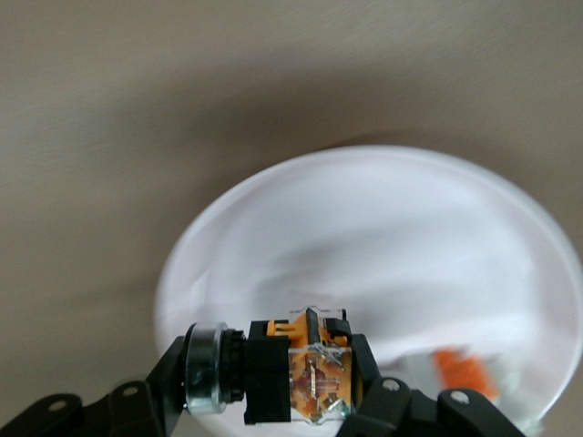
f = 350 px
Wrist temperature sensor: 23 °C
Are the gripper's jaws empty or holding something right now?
Holding something

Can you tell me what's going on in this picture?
A black gripper holds a small part with a clear and orange body and a silver metal ring above a round white dish, where a blurry orange and clear item lies on a tan surface.

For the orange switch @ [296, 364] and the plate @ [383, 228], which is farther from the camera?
The plate

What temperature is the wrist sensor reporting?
23 °C

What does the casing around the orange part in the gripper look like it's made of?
It looks like clear, see-through plastic.

